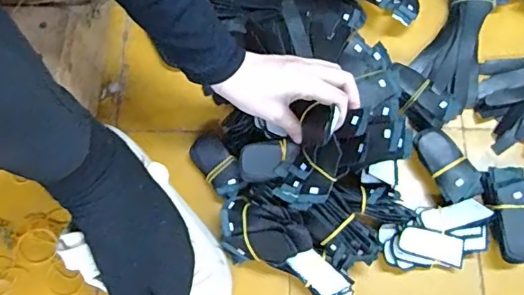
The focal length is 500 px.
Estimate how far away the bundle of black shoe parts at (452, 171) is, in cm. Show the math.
Edges: (428, 129), (469, 198)
Real size ≈ 8.7 cm
Apparent size = sqrt((469 - 428)^2 + (198 - 129)^2) = 80 px
Distance = focal length * real size / apparent size = 500 * 8.7 / 80 = 54.4 cm
